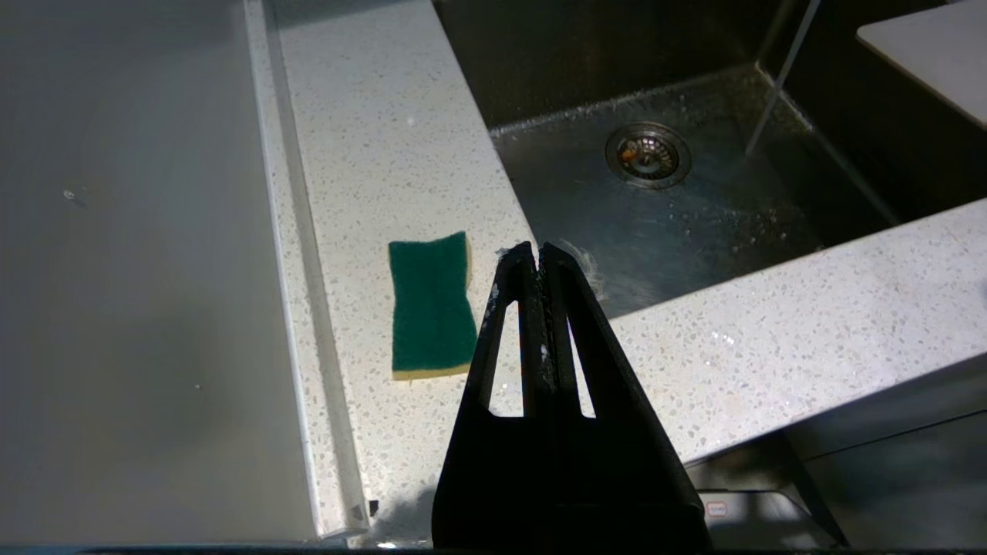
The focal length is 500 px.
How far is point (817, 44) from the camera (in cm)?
68.0
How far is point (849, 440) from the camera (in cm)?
88.5
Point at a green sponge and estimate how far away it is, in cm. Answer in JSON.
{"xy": [429, 264], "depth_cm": 35.6}
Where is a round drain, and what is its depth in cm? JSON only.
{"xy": [649, 159], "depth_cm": 70.1}
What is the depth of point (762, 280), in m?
0.356
